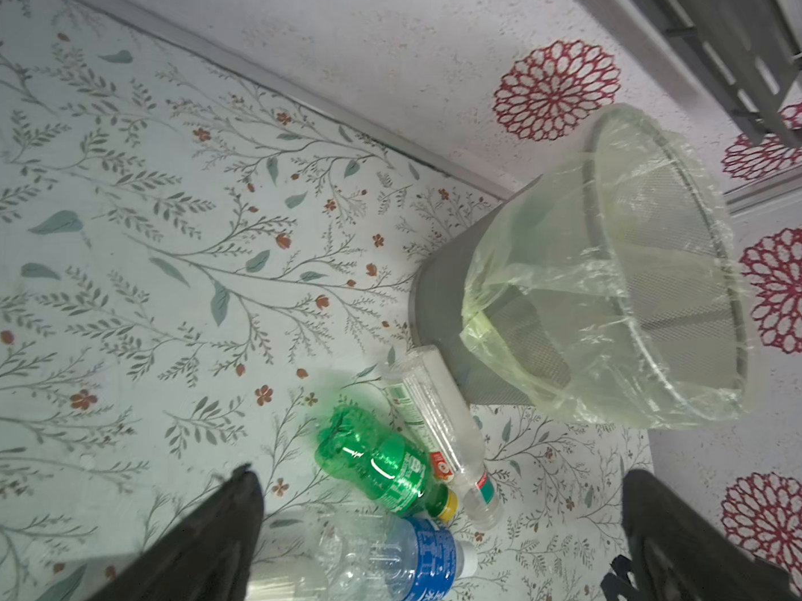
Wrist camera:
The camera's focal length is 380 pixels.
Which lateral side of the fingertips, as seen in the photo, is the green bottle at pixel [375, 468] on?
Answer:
left
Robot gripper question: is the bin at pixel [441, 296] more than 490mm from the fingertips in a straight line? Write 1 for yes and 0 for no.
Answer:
0
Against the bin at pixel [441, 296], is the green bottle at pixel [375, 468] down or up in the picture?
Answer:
down
